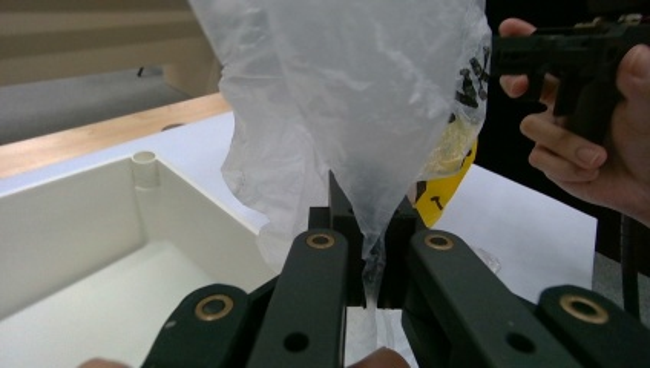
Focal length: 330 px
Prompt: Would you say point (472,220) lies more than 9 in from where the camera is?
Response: Yes.

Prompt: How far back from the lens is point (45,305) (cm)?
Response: About 22.9 cm.

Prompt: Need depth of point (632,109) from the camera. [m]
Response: About 0.207 m.

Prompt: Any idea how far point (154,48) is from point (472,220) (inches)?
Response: About 67.6 in.

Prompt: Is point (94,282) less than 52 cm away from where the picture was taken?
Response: Yes.

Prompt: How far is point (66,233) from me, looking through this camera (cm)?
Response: About 23.3 cm.

